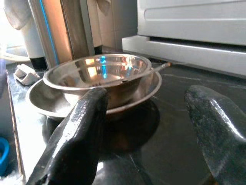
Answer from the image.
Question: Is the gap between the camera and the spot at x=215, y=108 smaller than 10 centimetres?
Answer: yes

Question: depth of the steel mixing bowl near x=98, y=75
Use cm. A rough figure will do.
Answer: 25 centimetres

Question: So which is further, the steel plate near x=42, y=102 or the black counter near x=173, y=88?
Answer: the black counter

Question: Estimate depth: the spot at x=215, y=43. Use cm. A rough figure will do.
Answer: 34 centimetres

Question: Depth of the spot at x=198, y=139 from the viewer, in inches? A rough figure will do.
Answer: 3 inches

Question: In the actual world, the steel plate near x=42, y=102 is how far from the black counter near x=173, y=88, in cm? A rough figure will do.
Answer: 21 centimetres

